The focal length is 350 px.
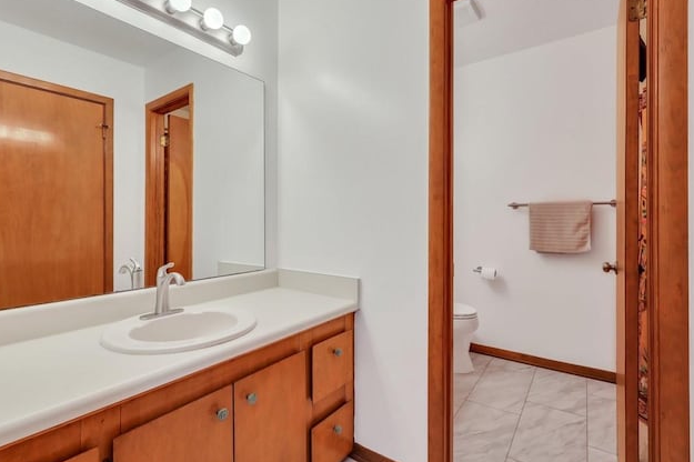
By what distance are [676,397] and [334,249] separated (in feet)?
4.07

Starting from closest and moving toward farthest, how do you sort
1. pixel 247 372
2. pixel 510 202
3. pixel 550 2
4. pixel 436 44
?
pixel 247 372
pixel 436 44
pixel 550 2
pixel 510 202

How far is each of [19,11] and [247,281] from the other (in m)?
1.25

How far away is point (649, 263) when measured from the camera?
3.28 ft

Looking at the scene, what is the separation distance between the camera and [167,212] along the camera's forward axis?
148 centimetres

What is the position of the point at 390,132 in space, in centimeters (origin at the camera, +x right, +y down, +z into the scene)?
(19, -42, 150)

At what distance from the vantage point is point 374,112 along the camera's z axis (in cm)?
153

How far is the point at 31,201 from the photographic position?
112 cm

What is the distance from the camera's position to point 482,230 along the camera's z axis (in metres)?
2.85

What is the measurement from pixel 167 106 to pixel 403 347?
142cm

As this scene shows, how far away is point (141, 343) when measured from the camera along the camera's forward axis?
97cm

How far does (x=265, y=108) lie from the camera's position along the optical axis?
185cm

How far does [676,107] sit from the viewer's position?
926mm

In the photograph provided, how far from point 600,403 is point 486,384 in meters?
0.62

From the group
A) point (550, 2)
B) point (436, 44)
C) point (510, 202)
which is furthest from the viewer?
point (510, 202)

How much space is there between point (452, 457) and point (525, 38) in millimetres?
2640

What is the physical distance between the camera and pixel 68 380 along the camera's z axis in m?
0.79

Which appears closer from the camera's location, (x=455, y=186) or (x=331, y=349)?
(x=331, y=349)

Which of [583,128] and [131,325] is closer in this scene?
[131,325]

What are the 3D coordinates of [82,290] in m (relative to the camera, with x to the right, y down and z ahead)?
(-0.91, 0.20, 1.21)

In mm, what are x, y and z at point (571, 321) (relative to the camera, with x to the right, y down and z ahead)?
(1588, 640, 2501)

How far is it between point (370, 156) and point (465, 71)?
1895 mm

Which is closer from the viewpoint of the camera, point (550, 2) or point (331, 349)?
point (331, 349)
